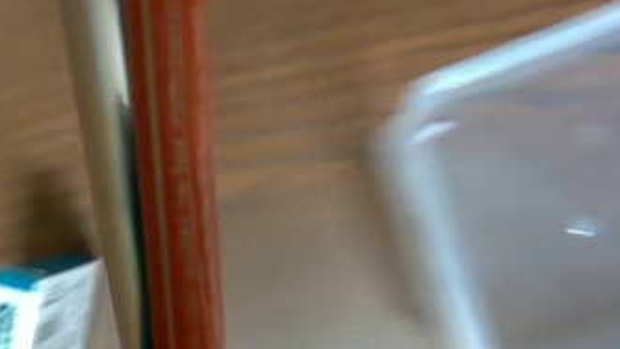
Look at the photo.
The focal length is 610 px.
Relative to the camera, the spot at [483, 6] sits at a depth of 32.8cm.
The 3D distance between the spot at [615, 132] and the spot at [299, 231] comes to 16.5cm.
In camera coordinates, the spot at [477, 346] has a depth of 32.3cm.
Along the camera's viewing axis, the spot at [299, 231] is 31.2cm out.
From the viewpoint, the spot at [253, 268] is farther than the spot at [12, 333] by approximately 9.0cm.
